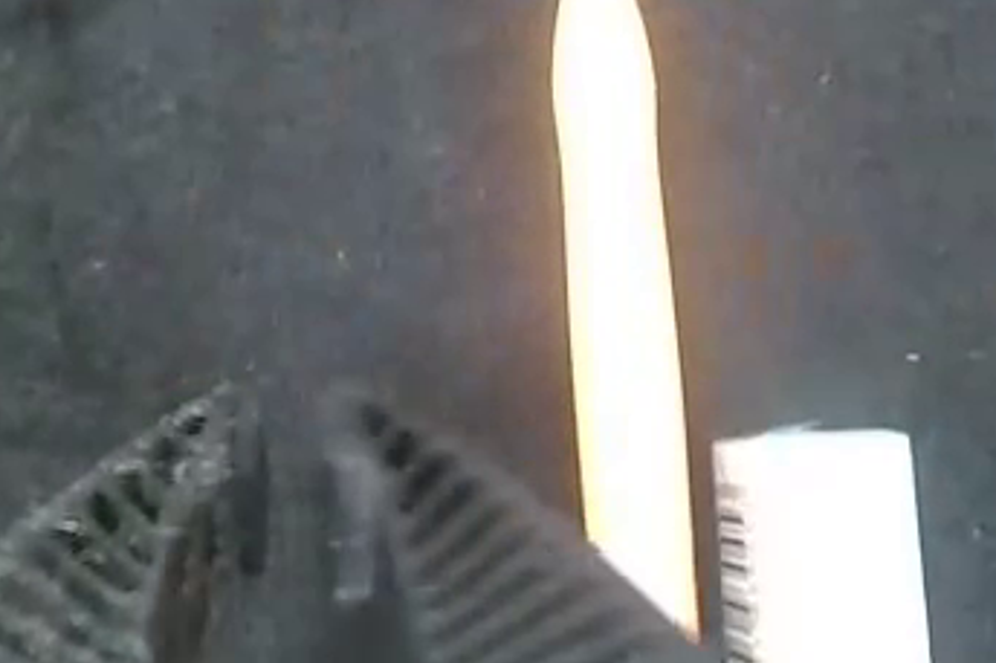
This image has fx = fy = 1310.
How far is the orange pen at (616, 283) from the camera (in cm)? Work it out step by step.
Actual span: about 1.1 cm
Opposite edges: (570, 287), (673, 279)
Span in the image = sqrt((673 - 570)^2 + (287 - 279)^2) = 103 px
Depth = focal length * actual span / span in the image = 1310 * 1.1 / 103 = 14.0 cm
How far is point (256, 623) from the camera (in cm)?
14.4
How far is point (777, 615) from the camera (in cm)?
13.2
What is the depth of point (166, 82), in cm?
15.2
